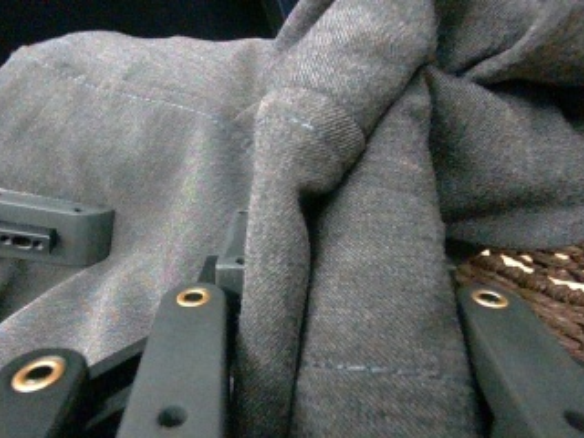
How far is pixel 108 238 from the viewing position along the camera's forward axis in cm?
14.8

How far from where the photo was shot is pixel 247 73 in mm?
131

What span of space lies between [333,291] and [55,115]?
135 millimetres

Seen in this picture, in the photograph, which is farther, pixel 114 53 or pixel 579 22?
pixel 114 53

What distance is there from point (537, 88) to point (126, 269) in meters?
0.143

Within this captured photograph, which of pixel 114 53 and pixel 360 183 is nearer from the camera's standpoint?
pixel 360 183

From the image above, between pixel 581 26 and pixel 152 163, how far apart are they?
129 millimetres

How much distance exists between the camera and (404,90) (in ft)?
0.262

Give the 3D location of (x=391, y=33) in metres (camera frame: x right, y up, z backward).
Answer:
(0.019, 0.035, -0.075)

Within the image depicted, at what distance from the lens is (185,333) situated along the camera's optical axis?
0.064m

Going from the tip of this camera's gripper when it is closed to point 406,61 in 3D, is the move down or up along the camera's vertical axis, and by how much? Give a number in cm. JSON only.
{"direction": "up", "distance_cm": 3.7}

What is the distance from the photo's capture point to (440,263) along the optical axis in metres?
0.068

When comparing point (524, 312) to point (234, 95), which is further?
point (234, 95)

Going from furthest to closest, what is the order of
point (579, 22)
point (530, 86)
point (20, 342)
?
point (20, 342), point (530, 86), point (579, 22)

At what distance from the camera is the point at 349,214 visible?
0.072 metres

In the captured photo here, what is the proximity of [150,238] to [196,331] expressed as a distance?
0.088 meters

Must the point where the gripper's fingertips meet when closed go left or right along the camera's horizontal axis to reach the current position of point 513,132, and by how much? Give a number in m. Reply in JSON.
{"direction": "right", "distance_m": 0.051}

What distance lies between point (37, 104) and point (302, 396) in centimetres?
14.7

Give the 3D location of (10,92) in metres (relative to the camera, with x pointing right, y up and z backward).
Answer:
(-0.106, 0.047, -0.144)

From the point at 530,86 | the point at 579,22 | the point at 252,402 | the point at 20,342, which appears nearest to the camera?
the point at 252,402

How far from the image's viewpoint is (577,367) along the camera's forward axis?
0.058 metres

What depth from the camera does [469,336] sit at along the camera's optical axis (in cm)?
6.6

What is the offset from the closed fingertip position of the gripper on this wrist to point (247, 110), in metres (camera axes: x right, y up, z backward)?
(-0.019, 0.042, -0.015)

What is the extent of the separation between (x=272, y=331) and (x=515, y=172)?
7.7cm

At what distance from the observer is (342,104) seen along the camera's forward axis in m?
0.072

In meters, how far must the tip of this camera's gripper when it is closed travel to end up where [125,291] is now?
0.071

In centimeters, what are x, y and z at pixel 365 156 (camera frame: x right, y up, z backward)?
(1.4, 1.2, -7.6)
